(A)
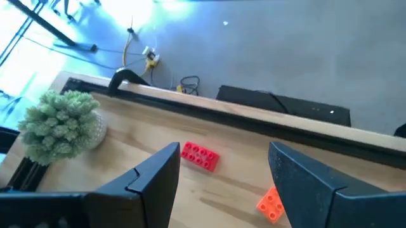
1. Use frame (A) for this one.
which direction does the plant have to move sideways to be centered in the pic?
right
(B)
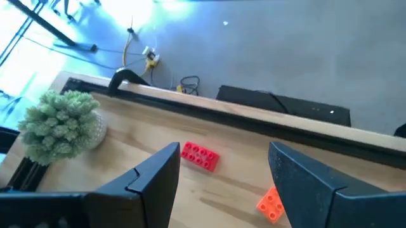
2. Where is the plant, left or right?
left
